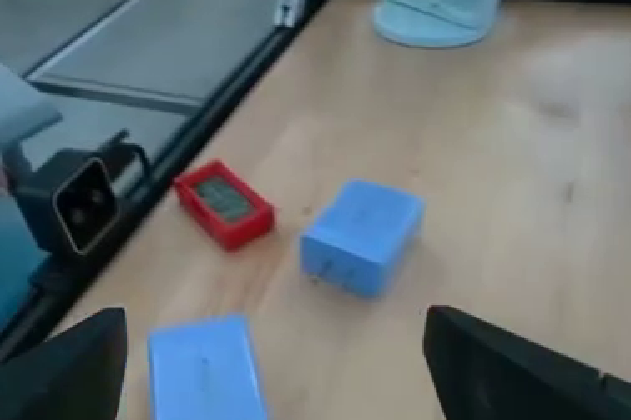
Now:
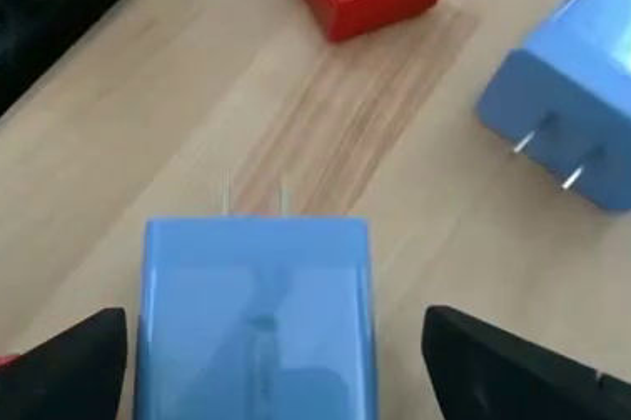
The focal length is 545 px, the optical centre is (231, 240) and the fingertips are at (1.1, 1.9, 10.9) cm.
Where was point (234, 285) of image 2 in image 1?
[189, 349]
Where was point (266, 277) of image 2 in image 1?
[202, 345]
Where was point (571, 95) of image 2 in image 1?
[332, 251]
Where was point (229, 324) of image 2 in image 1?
[189, 364]
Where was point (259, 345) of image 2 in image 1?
[203, 369]
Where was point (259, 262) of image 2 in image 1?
[198, 340]
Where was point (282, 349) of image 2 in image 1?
[213, 368]
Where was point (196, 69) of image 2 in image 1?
[162, 276]
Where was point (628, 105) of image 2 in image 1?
[352, 249]
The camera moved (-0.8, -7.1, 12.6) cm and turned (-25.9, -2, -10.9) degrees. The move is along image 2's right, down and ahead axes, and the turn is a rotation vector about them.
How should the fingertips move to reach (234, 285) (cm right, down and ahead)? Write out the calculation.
Match in image 1: (189, 349)
Lens distortion: small
With the camera's turn undone = (189, 349) rotated by (25.9, 2, 10.9) degrees = (212, 91)
Disparity in y = 91 − 285 = -194 px
Pixels from centre = 91 − 240 = -149 px
Depth = (focal length × move down − pixels from centre × move ahead) ÷ disparity = (545 × (-7.1) − (-149) × 12.6) ÷ (-194) = (-3869.5 − (-1877.4)) ÷ (-194) = -1992.1 ÷ (-194) = 10.3 cm
Right of the camera = (x − centre x) × depth ÷ focal length = (234 − 231) × 10.3 ÷ 545 = 0.1 cm
Down from the camera = (y − centre y) × depth ÷ focal length = (285 − 240) × 10.3 ÷ 545 = 0.9 cm
Offset = (right, down, depth) − fingertips = (0.1, 0.9, 10.3) − (1.1, 1.9, 10.9) = (-1.0, -1.0, -0.6) cm
Would the fingertips close on that exact spot? maybe
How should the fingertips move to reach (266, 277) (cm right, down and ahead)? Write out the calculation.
Match in image 1: (202, 345)
Lens distortion: small
With the camera's turn undone = (202, 345) rotated by (25.9, 2, 10.9) degrees = (225, 90)
Disparity in y = 90 − 277 = -187 px
Pixels from centre = 90 − 240 = -150 px
Depth = (focal length × move down − pixels from centre × move ahead) ÷ disparity = (545 × (-7.1) − (-150) × 12.6) ÷ (-187) = (-3869.5 − (-1890)) ÷ (-187) = -1979.5 ÷ (-187) = 10.6 cm
Right of the camera = (x − centre x) × depth ÷ focal length = (266 − 231) × 10.6 ÷ 545 = 0.7 cm
Down from the camera = (y − centre y) × depth ÷ focal length = (277 − 240) × 10.6 ÷ 545 = 0.7 cm
Offset = (right, down, depth) − fingertips = (0.7, 0.7, 10.6) − (1.1, 1.9, 10.9) = (-0.4, -1.2, -0.3) cm
Would the fingertips close on that exact spot? maybe
